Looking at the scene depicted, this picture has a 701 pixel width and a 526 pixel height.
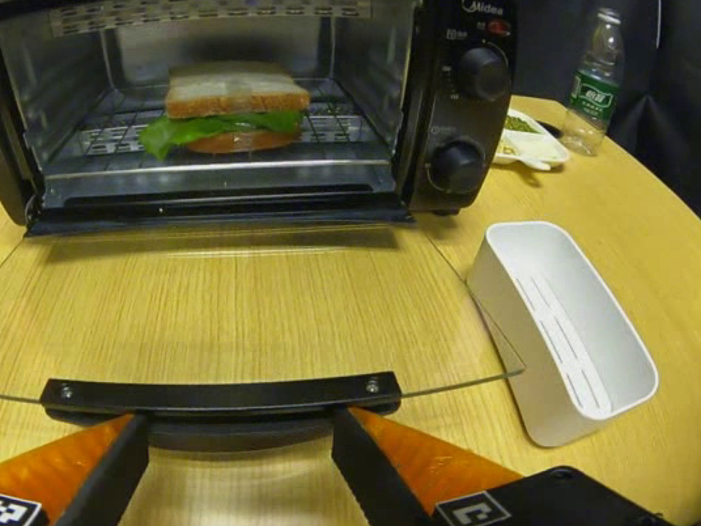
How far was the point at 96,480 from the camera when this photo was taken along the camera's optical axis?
8.3 centimetres

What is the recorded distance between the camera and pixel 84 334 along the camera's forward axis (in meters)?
0.21

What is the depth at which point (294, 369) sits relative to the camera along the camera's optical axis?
0.745 ft

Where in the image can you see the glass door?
(213,312)

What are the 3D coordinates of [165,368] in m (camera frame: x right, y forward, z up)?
(-0.100, 0.211, -0.069)

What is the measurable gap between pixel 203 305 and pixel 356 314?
9.7 centimetres

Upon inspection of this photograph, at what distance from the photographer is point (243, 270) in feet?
0.91

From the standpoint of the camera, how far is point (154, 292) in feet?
0.82

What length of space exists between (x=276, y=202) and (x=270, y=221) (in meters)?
0.02

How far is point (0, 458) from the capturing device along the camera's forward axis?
0.14m

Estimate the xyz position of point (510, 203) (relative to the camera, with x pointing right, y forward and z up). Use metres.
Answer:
(0.154, 0.372, 0.059)

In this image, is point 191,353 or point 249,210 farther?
point 249,210

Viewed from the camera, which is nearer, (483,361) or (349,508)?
(349,508)

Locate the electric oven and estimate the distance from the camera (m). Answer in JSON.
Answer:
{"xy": [232, 98], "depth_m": 0.277}

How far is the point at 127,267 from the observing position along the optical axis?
0.854ft

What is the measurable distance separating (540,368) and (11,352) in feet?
1.01

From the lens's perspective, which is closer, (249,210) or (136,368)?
(136,368)

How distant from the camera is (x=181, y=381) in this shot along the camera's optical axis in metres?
0.21

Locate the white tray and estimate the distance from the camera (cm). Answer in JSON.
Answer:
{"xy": [563, 330], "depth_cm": 25.4}

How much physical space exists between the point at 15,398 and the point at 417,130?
30.8 centimetres
